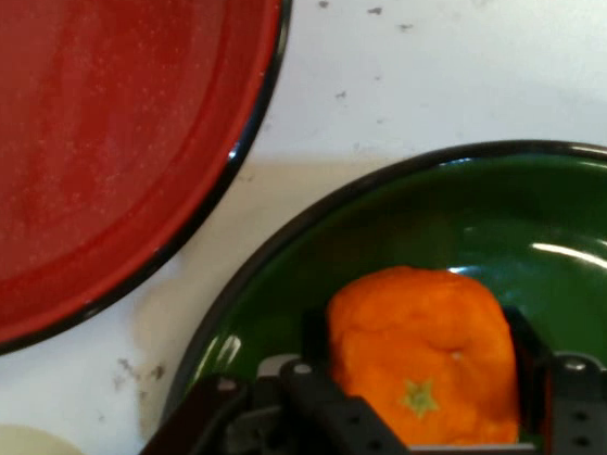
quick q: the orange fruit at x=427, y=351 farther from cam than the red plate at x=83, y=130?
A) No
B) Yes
A

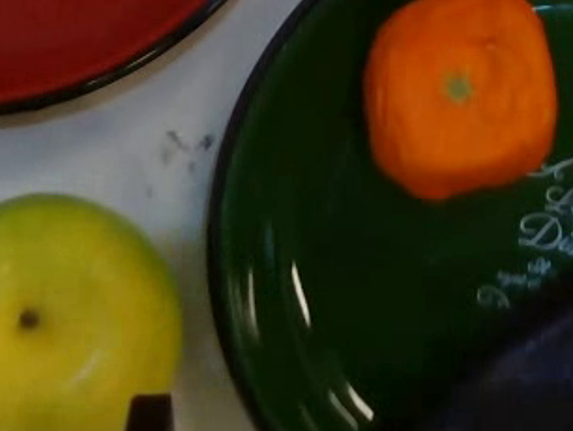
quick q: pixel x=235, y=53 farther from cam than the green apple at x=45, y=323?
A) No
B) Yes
B

